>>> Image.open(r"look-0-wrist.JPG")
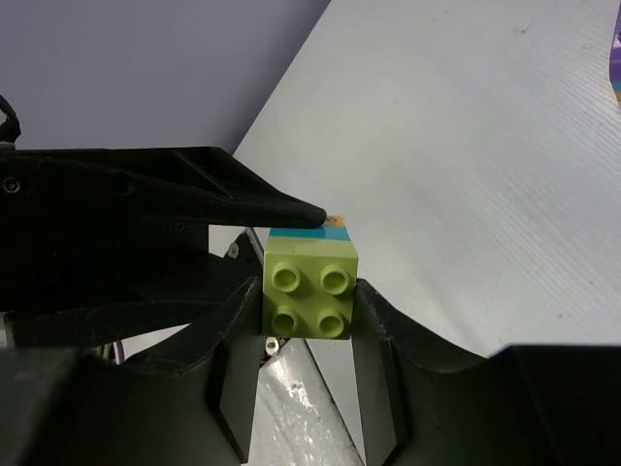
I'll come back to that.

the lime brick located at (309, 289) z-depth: 13 centimeters
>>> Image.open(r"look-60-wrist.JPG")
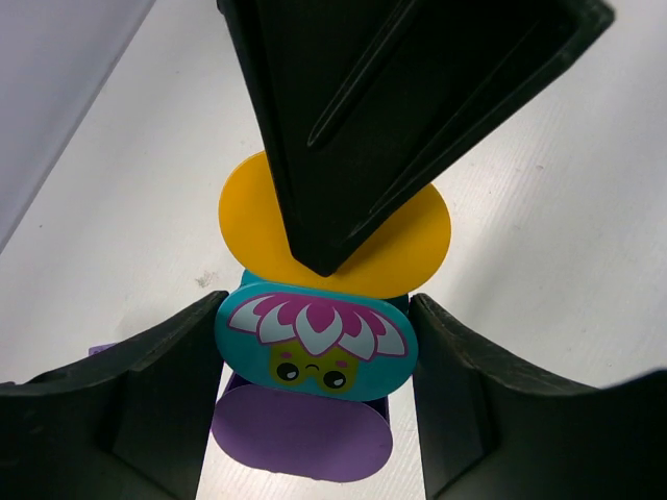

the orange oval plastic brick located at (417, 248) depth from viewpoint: 11 centimeters
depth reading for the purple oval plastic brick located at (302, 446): 13 centimeters
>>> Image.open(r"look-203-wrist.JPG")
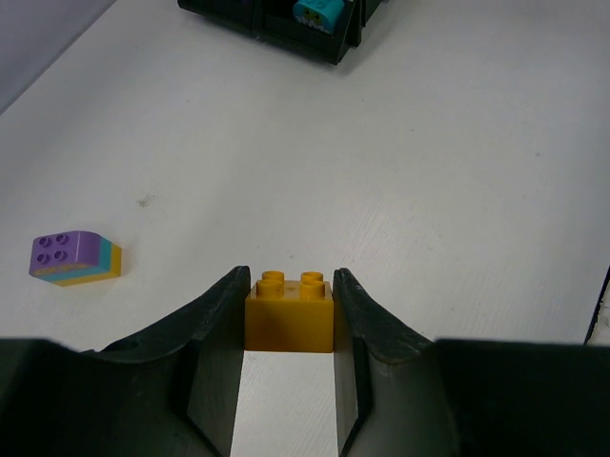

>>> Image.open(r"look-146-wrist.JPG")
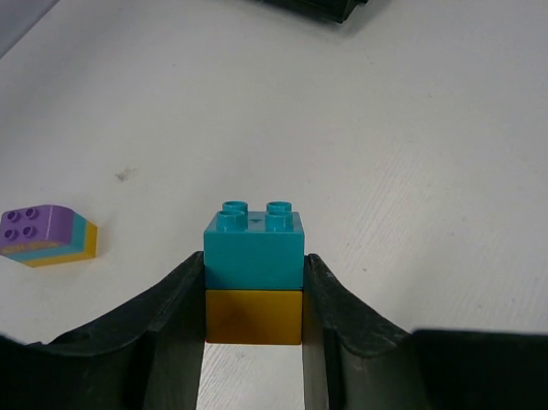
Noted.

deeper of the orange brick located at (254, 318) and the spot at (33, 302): the spot at (33, 302)
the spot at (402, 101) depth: 39 centimeters
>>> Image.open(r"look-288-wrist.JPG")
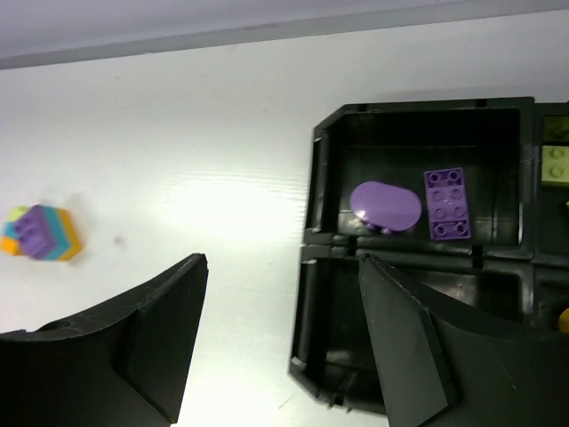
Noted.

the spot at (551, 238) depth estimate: 30 centimeters
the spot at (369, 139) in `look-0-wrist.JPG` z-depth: 47 centimeters
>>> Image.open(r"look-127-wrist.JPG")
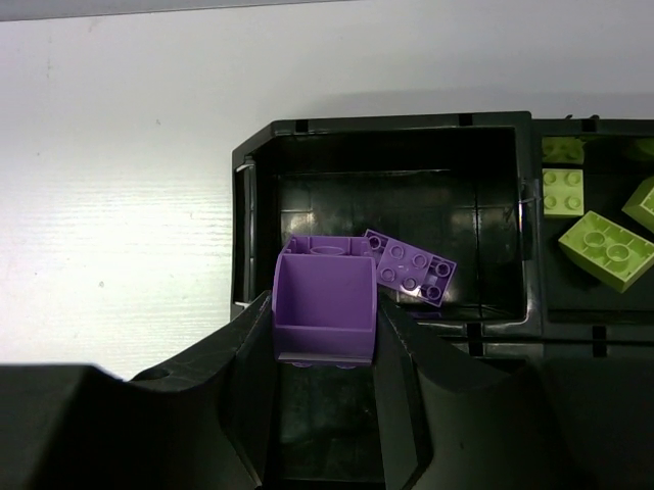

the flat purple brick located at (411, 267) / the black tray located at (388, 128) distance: 9 centimeters
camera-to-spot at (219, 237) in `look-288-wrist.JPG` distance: 40 centimeters
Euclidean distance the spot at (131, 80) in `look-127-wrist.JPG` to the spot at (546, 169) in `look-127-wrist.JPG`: 31 centimeters
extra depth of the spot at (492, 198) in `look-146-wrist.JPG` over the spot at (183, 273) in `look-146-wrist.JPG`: 22 centimeters
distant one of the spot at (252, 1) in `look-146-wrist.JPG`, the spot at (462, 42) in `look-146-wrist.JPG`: the spot at (252, 1) in `look-146-wrist.JPG`
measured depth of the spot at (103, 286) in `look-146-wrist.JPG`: 35 centimeters
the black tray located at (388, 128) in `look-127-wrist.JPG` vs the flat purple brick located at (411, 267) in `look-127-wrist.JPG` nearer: the black tray
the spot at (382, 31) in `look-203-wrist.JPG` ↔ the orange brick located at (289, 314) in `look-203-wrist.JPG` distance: 46 centimeters
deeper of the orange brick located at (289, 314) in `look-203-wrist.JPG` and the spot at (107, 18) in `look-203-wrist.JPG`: the spot at (107, 18) in `look-203-wrist.JPG`
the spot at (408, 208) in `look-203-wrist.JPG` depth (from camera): 38 centimeters
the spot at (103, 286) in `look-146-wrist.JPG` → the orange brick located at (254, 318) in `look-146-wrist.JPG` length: 27 centimeters
